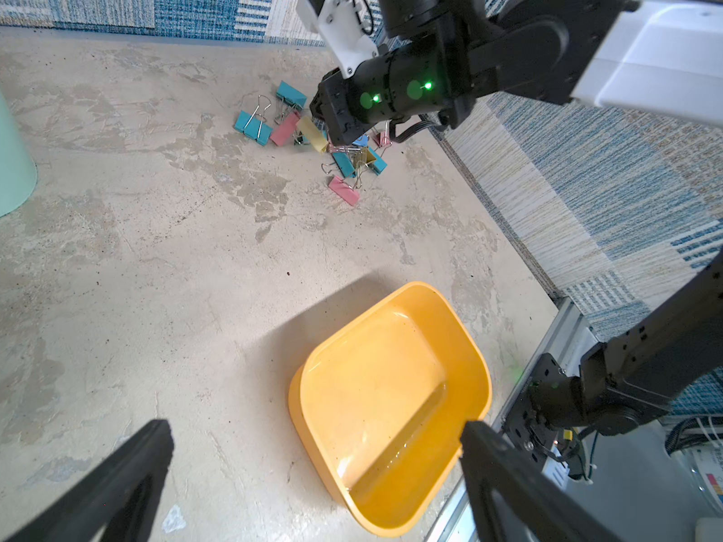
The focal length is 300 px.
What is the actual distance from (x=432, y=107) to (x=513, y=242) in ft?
1.855

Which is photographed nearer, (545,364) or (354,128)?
(354,128)

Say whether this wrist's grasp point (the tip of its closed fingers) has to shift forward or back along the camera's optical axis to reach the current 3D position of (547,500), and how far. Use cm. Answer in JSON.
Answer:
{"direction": "back", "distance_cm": 2.4}

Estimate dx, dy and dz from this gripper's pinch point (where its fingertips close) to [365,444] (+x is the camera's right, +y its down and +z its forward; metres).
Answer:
(0.015, 0.131, 0.249)

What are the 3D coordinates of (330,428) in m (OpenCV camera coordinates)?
(-0.036, 0.158, 0.328)

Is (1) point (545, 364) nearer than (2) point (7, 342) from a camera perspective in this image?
No

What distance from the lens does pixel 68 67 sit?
31.9cm

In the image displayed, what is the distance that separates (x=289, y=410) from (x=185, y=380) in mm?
104

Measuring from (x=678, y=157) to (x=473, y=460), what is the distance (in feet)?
2.280

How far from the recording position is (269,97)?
0.488 m

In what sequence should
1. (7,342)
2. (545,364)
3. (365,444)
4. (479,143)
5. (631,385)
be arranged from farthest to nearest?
(479,143) → (545,364) → (631,385) → (365,444) → (7,342)

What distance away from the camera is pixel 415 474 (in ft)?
1.050

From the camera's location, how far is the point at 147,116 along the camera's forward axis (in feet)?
1.152

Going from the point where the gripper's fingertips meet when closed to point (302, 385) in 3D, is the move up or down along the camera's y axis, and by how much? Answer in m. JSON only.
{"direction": "down", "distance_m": 0.045}

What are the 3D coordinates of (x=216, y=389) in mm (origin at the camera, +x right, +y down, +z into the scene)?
(-143, 108, 283)

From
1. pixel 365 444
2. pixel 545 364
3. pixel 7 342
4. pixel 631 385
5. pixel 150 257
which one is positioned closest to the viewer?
pixel 7 342

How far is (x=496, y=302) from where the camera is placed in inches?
23.45

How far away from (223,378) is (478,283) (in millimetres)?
465

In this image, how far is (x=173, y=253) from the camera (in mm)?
307

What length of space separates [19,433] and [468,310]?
21.89 inches

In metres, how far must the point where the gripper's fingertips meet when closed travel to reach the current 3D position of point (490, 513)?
0.050

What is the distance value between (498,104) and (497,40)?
531 mm

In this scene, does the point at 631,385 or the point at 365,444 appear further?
the point at 631,385

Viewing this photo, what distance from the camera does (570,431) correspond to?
0.508 meters

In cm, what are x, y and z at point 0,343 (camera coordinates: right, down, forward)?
(-28.8, 5.6, 20.5)

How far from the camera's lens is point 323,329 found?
374 mm

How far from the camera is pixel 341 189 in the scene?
0.488 metres
